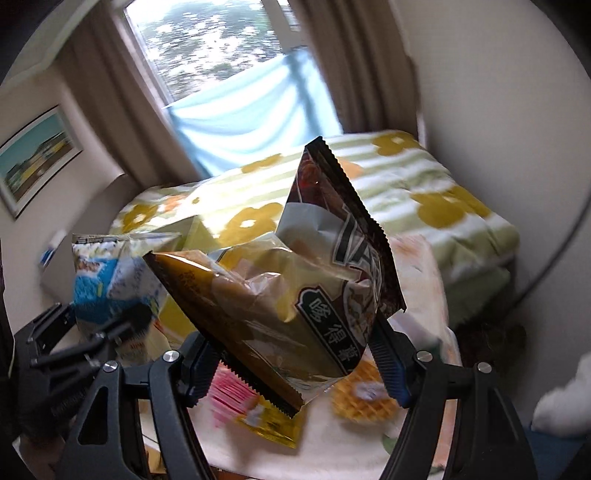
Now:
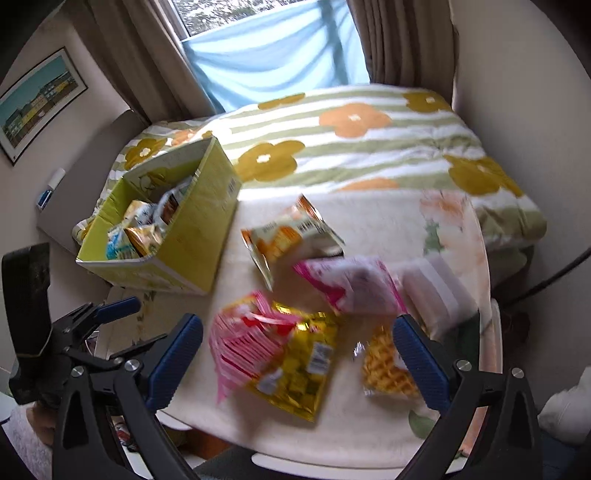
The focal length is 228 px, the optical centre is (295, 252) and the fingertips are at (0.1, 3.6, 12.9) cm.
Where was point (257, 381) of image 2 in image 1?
[244, 416]
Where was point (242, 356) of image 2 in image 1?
[230, 396]
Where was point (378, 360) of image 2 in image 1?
[342, 394]
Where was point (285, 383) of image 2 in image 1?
[267, 417]
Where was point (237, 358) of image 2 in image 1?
[226, 398]
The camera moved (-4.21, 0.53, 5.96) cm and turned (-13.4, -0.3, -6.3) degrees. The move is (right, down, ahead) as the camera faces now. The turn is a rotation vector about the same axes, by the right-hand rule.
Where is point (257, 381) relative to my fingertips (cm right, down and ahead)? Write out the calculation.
Same point in image 1: (244, 416)
Lens distortion: too large to triangulate
Depth by eye ≈ 20.5 cm
Right of the camera ≈ -4.0 cm
Down from the camera ≈ 13.2 cm
Offset = (right, down, depth) − fingertips = (-4.0, 13.2, 20.5) − (0.1, 3.6, 12.9) = (-4.1, 9.6, 7.6) cm
Between the fingers? no
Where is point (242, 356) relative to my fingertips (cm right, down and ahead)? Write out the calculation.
Same point in image 1: (230, 396)
Lens distortion: too large to triangulate
Depth by eye ≈ 19.5 cm
Right of the camera ≈ -5.1 cm
Down from the camera ≈ 9.8 cm
Offset = (right, down, depth) − fingertips = (-5.1, 9.8, 19.5) − (0.1, 3.6, 12.9) = (-5.2, 6.2, 6.6) cm
Between the fingers? no
